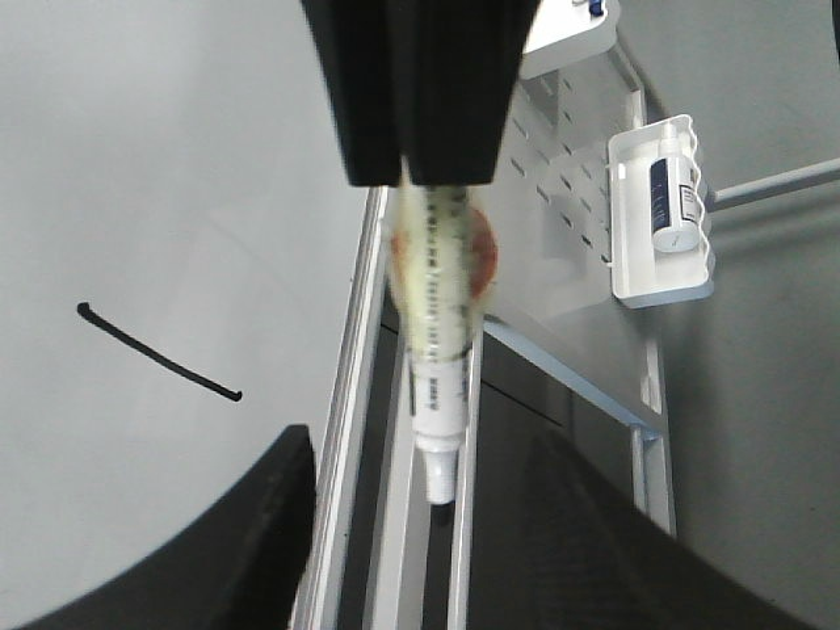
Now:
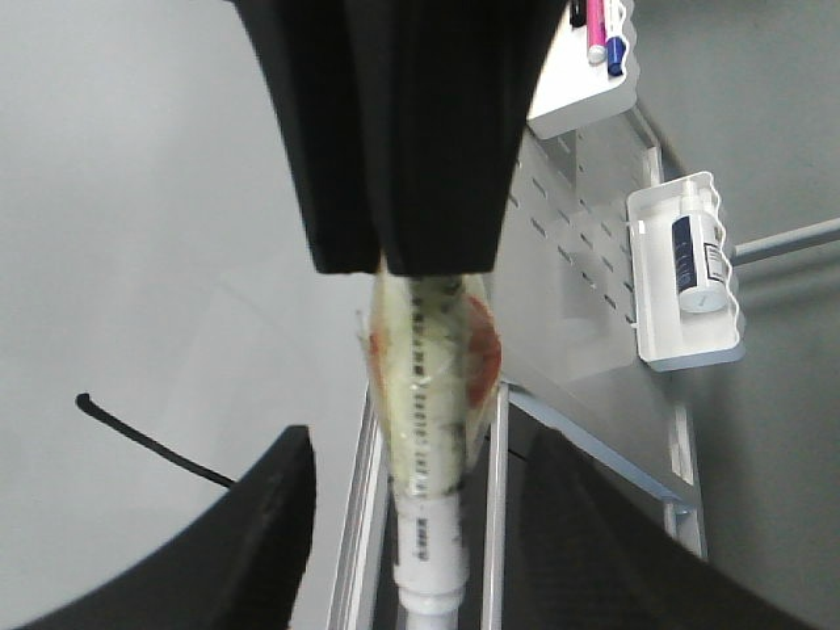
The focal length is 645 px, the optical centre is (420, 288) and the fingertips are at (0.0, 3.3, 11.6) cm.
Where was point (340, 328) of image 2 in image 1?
[324, 263]
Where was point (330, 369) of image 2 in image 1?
[313, 300]
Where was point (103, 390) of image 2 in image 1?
[101, 302]
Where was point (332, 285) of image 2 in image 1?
[316, 223]
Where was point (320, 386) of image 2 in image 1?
[304, 316]
